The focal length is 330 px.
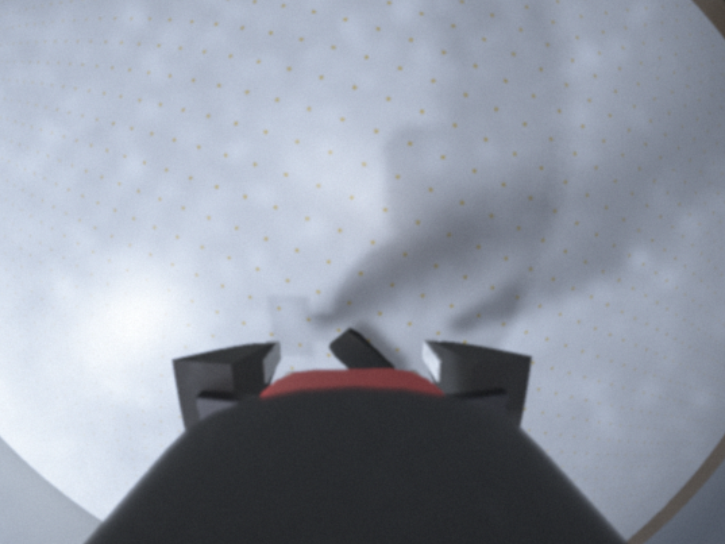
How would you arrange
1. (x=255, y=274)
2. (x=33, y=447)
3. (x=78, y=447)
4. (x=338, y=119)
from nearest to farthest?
(x=338, y=119)
(x=255, y=274)
(x=78, y=447)
(x=33, y=447)

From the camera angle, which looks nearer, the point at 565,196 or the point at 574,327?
the point at 565,196

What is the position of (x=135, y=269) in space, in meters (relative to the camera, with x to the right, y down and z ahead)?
(-0.139, 0.000, 0.169)

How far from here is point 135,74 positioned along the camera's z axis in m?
0.134

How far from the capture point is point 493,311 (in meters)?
0.170

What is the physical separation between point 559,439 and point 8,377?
23.11 inches

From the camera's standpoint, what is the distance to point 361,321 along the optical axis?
6.81 inches

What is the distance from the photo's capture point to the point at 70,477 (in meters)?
0.266

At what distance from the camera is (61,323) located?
18.5 cm

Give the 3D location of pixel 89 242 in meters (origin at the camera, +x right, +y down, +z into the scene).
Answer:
(-0.181, -0.018, 0.164)

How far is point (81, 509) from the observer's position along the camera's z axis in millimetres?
296

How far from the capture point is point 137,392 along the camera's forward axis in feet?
0.649

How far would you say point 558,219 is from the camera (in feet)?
0.505

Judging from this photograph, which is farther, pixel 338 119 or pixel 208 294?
pixel 208 294

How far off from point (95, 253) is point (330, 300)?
0.162m

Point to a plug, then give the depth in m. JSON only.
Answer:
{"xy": [358, 351], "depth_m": 0.170}

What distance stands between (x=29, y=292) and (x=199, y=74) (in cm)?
24.3

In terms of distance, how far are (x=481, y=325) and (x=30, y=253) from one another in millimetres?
338
